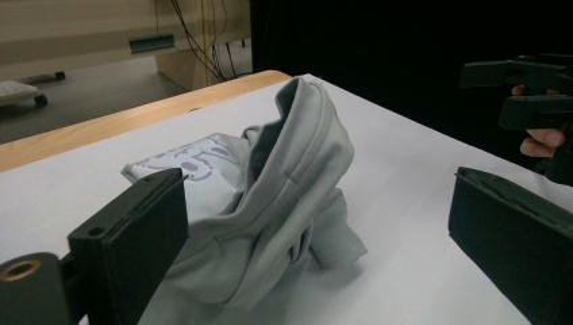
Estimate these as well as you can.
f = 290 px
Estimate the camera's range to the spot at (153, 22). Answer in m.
It's about 1.330 m away.
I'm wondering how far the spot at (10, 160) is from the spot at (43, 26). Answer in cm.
About 104.8 cm apart.
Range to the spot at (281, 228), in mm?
I'd say 174 mm.
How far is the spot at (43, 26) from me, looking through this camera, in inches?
It's roughly 42.7 in from the lens.
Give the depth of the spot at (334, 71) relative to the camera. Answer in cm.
The spot at (334, 71) sits about 106.4 cm away.
